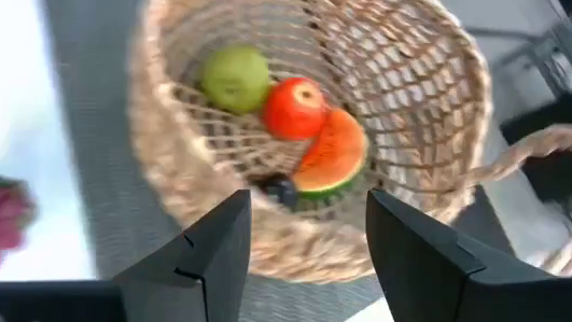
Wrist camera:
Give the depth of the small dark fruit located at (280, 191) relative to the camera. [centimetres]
37.6 centimetres

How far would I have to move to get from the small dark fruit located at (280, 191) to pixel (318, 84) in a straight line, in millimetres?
169 millimetres

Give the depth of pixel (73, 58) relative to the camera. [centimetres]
37.0 centimetres

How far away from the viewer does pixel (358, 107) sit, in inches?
17.9 inches

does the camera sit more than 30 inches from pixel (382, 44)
No

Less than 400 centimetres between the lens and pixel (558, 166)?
Yes

